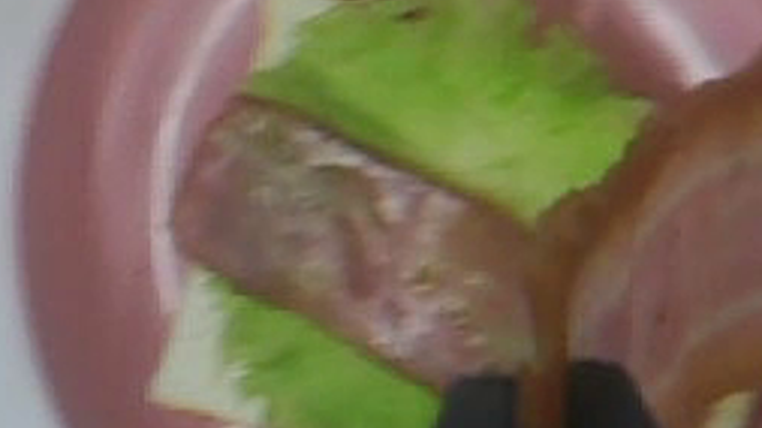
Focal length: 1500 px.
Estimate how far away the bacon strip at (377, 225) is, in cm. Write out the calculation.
Actual span ≈ 3.9 cm
Edge pixels: (327, 326), (405, 170)
Span in pixels = √((405 - 327)² + (326 - 170)²) = 174 px
Depth = focal length × actual span / span in pixels = 1500 × 3.9 / 174 = 33.6 cm
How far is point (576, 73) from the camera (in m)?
0.324
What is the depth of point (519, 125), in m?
0.327
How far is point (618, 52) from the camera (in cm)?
34.3
